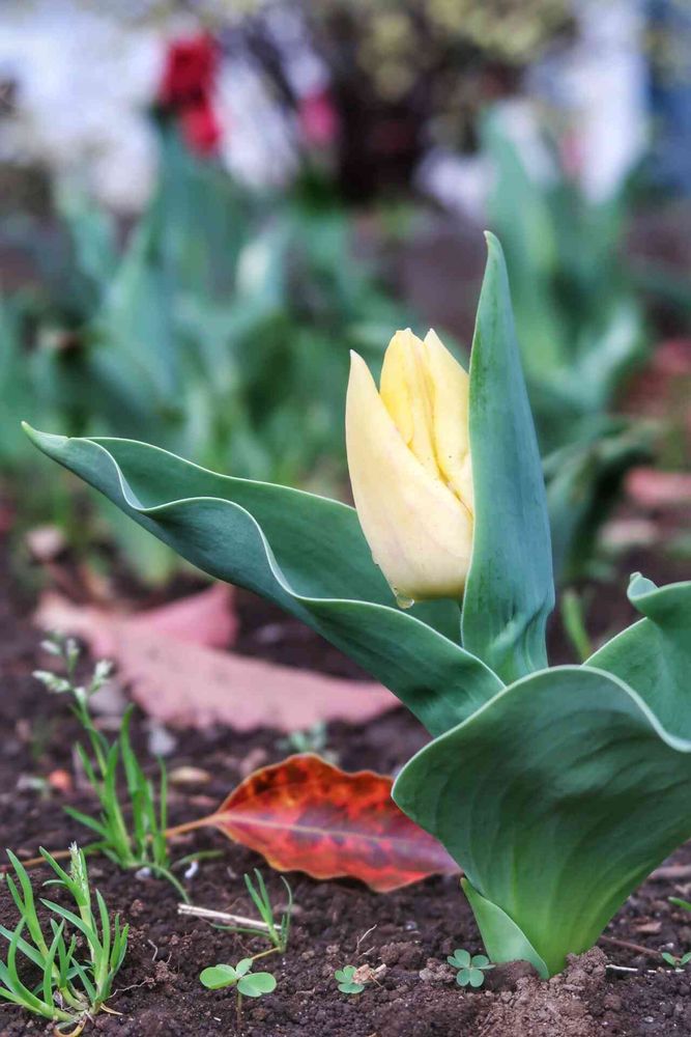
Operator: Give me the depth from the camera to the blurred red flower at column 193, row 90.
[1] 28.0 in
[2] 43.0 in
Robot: 2
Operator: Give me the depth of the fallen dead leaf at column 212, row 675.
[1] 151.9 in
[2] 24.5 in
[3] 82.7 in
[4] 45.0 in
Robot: 2
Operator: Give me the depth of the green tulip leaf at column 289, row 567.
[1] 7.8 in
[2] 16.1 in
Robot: 2
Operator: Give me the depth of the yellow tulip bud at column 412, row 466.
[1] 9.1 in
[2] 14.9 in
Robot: 2
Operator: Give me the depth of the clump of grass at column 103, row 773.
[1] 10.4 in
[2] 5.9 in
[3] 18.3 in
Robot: 3
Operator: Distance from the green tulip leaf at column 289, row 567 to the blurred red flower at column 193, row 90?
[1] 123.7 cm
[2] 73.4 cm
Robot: 2
